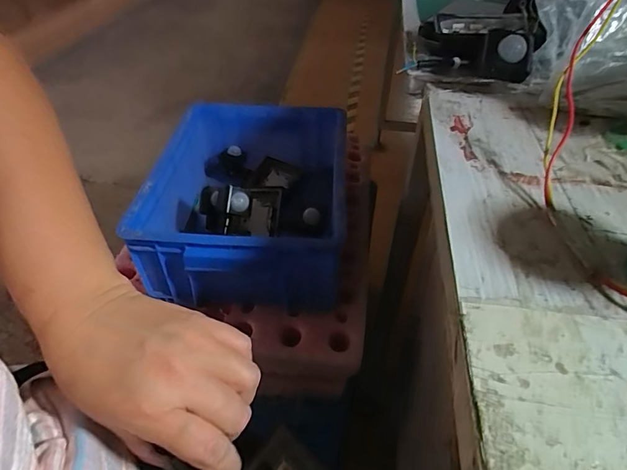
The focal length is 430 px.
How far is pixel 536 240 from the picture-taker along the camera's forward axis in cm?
24.8

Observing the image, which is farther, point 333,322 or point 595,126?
point 333,322

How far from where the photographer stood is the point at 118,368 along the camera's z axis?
0.222 metres

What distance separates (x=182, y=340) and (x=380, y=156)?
1.662 metres

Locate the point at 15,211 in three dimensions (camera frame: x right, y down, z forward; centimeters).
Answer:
(-16.6, -1.3, 23.9)

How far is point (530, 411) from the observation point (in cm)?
17.1

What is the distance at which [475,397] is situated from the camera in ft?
0.574

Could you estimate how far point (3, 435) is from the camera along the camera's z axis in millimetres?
196

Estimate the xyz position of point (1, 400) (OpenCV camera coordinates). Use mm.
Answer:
(-153, 81, 210)

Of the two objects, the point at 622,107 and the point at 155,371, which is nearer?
the point at 155,371

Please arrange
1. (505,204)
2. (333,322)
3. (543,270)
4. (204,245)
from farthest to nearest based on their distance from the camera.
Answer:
1. (333,322)
2. (204,245)
3. (505,204)
4. (543,270)

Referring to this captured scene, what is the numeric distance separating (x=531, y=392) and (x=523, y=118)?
272mm

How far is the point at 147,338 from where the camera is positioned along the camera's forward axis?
0.232 m

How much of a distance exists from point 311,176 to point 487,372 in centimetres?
60.9

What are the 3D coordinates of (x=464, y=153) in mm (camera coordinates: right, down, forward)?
(114, -62, 324)

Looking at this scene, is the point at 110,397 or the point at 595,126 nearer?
the point at 110,397

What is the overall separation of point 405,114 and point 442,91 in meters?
1.983

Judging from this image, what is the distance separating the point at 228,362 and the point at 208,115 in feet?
1.848

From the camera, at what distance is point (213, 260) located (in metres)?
0.486

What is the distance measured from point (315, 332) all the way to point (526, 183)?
326 millimetres

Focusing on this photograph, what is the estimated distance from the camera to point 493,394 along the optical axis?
176 millimetres

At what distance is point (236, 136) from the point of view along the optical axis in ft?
2.464

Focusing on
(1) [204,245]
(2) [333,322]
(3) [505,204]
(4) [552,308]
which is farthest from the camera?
(2) [333,322]
